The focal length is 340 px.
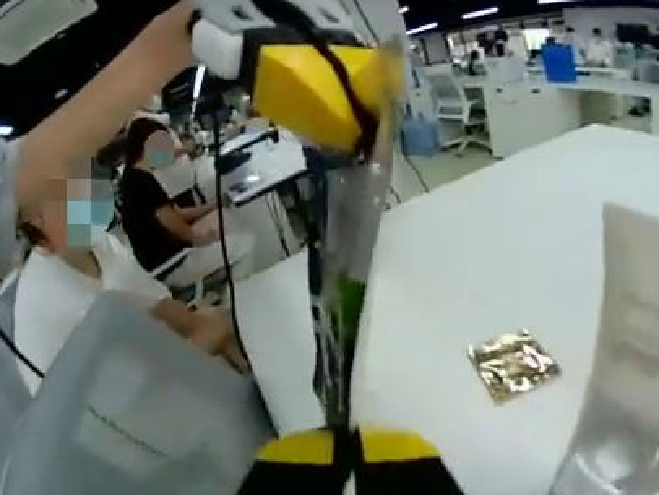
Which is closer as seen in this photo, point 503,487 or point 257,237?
point 503,487

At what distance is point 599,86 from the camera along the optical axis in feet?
5.38

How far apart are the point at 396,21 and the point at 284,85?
16.051ft

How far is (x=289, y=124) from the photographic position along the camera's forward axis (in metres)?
0.11

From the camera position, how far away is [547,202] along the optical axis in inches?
18.07

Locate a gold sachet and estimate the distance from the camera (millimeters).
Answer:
[513, 364], 242 millimeters

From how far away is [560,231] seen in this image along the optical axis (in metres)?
0.38

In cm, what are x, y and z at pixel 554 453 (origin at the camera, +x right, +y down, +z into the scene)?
(15.0, 13.7, 16.0)

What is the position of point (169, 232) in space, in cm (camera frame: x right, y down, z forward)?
(-68.0, -7.1, 134.0)

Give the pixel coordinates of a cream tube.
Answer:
[654,357]

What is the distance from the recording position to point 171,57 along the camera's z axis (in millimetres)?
197

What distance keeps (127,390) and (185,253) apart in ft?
4.12

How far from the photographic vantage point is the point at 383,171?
95 mm

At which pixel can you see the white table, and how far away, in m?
(534, 257), 0.356 m

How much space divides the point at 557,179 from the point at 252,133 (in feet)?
4.21

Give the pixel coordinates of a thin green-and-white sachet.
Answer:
(340, 275)

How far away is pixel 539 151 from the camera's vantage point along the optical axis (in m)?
0.67

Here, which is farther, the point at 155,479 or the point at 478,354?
the point at 478,354

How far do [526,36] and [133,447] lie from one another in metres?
5.99

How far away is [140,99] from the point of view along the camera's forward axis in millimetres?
226

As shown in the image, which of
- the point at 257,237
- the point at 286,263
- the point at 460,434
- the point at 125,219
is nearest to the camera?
the point at 460,434

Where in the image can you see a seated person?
(96,291)
